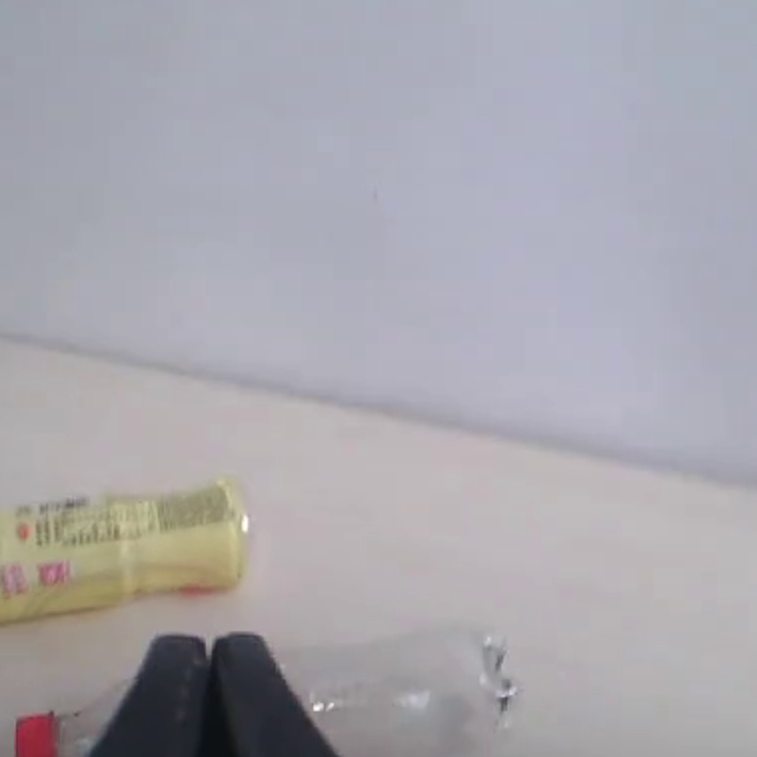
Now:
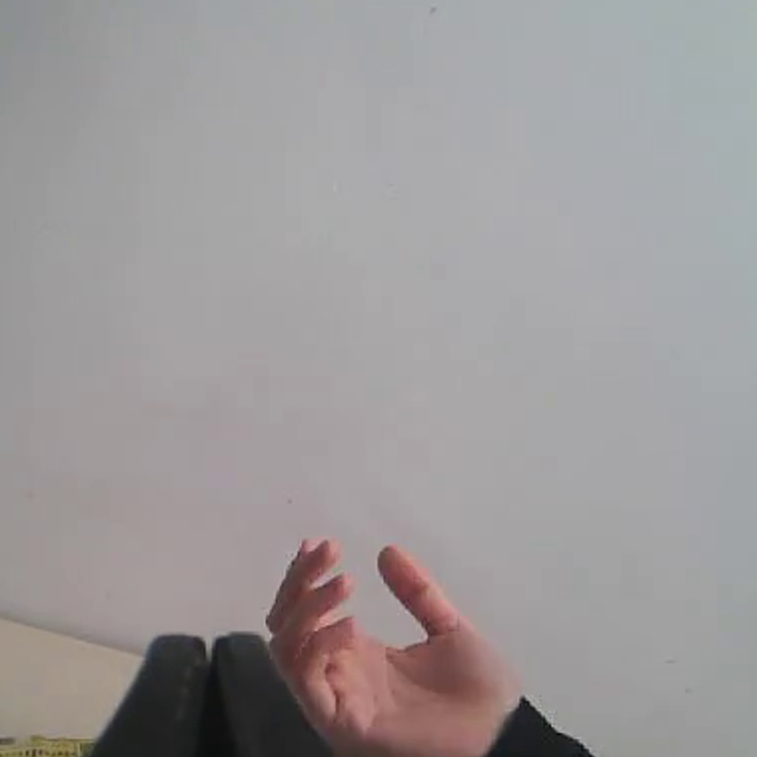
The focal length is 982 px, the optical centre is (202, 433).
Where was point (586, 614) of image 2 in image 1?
[731, 310]
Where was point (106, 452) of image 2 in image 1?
[154, 167]
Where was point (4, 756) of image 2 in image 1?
[77, 520]
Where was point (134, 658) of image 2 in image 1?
[211, 391]
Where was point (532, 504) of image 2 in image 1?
[672, 184]
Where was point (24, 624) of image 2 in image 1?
[91, 363]
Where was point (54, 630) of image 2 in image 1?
[123, 367]
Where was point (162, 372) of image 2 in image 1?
[209, 61]
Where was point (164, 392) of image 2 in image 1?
[214, 87]
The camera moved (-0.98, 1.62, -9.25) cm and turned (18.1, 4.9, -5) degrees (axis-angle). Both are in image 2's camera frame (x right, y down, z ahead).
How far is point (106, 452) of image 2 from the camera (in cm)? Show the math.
Same point in image 1: (154, 167)
Lens distortion: small
With the camera's turn undone = (154, 167) rotated by (-18.1, -4.9, 5) degrees = (81, 476)
Disparity in x = 81 - 106 = -25 px
Pixels from centre = 81 - 202 = -121 px
Depth = (focal length · move right - pixels from centre · move ahead) / disparity = (982 · (-0.98) - (-121) · (-9.25)) / (-25) = (-962.36 - 1119.25) / (-25) = -2081.61 / (-25) = 83.3 cm
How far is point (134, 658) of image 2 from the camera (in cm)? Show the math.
Same point in image 1: (211, 391)
Lens distortion: small
With the camera's turn undone = (211, 391) rotated by (-18.1, -4.9, 5) degrees = (115, 705)
Disparity in y = 705 - 658 = 47 px
Pixels from centre = 705 - 433 = 272 px
Depth = (focal length · move down - pixels from centre · move ahead) / disparity = (982 · 1.62 - 272 · (-9.25)) / 47 = (1590.84 - (-2516)) / 47 = 4106.84 / 47 = 87.4 cm
